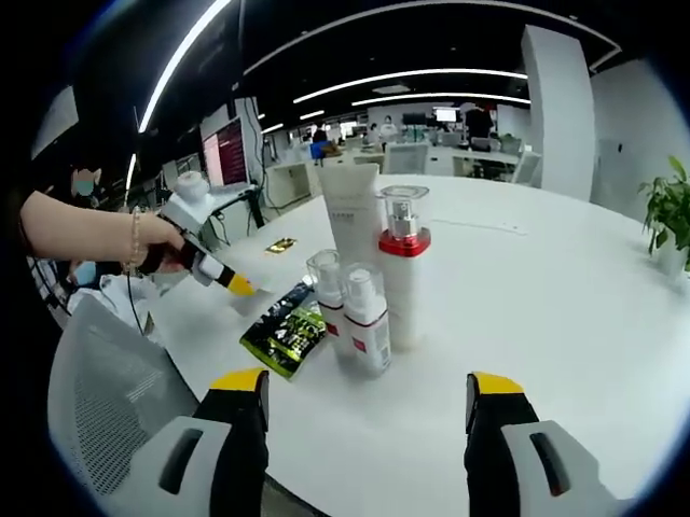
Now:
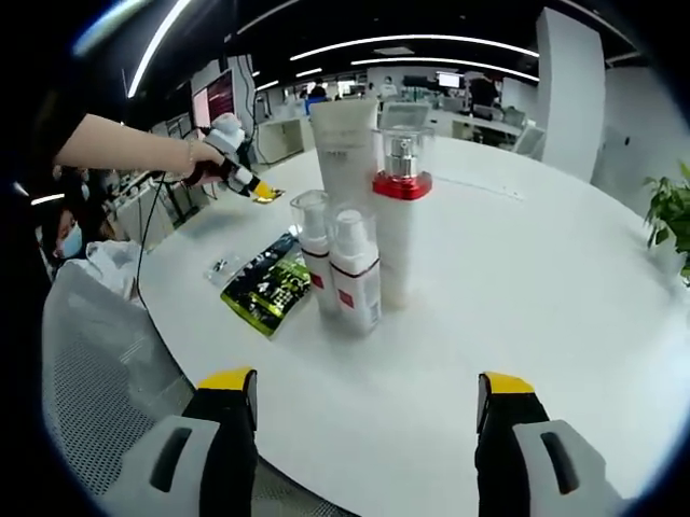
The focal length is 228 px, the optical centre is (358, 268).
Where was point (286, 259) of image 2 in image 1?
[301, 307]
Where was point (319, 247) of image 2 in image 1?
[334, 300]
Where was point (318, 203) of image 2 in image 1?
[331, 262]
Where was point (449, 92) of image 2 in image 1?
[447, 126]
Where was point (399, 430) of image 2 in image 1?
[410, 458]
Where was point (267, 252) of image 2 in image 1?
[283, 301]
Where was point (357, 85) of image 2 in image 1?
[359, 126]
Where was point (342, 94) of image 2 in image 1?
[345, 136]
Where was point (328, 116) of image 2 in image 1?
[335, 181]
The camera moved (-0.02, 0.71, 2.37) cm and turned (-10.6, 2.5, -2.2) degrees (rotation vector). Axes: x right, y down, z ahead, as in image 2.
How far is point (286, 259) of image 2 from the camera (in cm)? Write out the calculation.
In image 1: (301, 307)
Lens distortion: small
With the camera's turn undone = (301, 307) rotated by (10.6, -2.5, 2.2) degrees = (290, 262)
Shift in x = 290 - 286 = 4 px, too small to triangulate
Estimated depth ≈ 29.0 cm
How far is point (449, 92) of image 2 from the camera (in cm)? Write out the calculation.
In image 1: (447, 126)
Lens distortion: too large to triangulate
Estimated depth ≈ 329.8 cm
